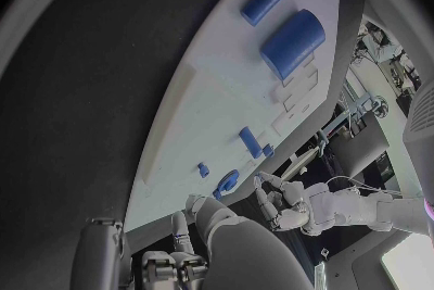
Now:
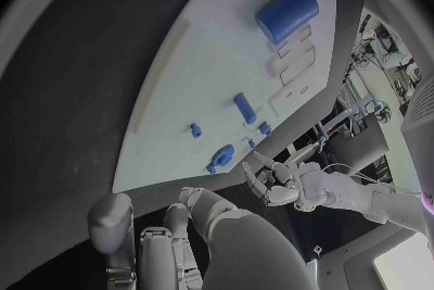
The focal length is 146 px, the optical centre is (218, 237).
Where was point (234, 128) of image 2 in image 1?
[239, 156]
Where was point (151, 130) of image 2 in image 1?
[160, 178]
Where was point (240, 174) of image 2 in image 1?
[244, 191]
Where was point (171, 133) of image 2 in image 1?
[180, 175]
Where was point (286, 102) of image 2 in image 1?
[288, 122]
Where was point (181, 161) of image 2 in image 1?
[189, 193]
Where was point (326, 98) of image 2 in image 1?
[326, 108]
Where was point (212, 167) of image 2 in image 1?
[217, 193]
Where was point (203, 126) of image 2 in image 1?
[210, 164]
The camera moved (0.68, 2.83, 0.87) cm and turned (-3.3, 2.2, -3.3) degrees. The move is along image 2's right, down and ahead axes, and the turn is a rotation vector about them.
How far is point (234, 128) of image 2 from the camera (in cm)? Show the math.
Same point in image 1: (239, 156)
Lens distortion: too large to triangulate
Depth ~ 25.0 cm
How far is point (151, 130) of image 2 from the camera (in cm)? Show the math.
Same point in image 1: (160, 178)
Lens distortion: too large to triangulate
Depth ~ 12.8 cm
